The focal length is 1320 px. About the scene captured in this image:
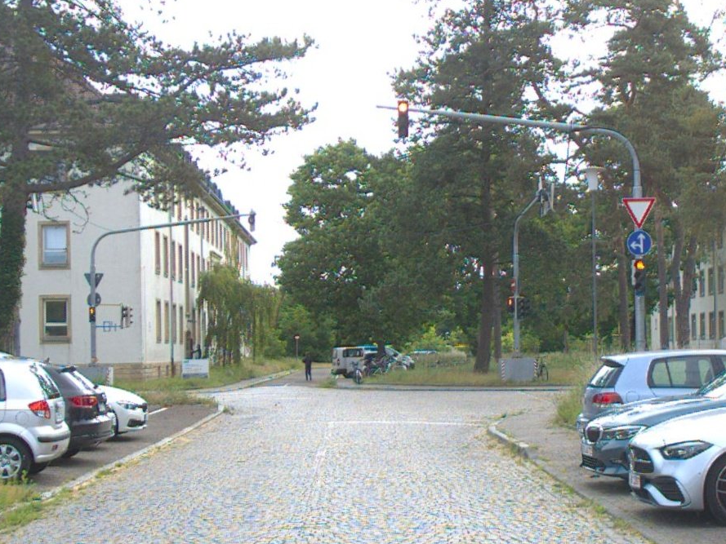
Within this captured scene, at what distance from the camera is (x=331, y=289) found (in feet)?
241

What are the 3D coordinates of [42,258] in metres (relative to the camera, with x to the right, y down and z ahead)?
(-15.65, -0.62, 65.29)

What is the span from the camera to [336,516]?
1200cm

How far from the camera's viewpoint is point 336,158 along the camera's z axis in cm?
7542

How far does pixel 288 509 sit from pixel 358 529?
177 cm

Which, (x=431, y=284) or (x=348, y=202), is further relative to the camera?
(x=348, y=202)

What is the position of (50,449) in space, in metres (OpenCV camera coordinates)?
(-3.83, 2.09, 16.29)

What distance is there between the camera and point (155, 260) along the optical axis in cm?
6951

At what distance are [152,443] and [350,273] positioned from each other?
48.3 metres

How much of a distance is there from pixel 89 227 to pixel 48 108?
101ft

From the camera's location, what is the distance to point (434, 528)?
11191mm

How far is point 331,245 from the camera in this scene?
7215 centimetres

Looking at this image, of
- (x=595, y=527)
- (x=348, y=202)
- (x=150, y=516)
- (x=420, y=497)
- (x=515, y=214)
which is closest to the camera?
(x=595, y=527)

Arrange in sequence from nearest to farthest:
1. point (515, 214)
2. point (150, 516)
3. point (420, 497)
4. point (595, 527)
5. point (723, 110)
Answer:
1. point (595, 527)
2. point (150, 516)
3. point (420, 497)
4. point (723, 110)
5. point (515, 214)

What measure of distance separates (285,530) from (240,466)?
6855 millimetres

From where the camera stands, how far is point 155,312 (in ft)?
227

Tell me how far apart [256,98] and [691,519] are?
25.2 meters

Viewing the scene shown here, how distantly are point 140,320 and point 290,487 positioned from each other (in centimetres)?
5132

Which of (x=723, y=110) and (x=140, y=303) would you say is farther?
(x=140, y=303)

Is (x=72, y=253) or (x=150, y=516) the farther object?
(x=72, y=253)

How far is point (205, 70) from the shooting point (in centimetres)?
3836

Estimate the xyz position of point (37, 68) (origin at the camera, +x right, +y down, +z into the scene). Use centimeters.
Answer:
(-920, -551, 3823)

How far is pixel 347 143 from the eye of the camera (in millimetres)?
75374
